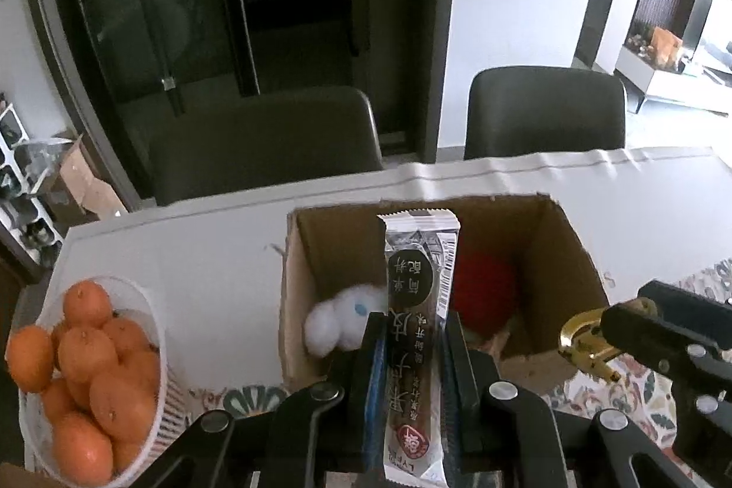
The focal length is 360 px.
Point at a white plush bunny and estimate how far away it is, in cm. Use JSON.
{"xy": [337, 317], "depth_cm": 30.0}
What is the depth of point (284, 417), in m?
0.07
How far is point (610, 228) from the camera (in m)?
0.50
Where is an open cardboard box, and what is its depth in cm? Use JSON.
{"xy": [570, 254], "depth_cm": 29.5}
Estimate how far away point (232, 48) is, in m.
1.11
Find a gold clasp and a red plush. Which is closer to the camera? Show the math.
Gold clasp: pixel (585, 344), depth ≈ 15.0 cm
Red plush: pixel (484, 285), depth ≈ 34.6 cm
Comparison: 15.0 < 34.6
Closer: gold clasp
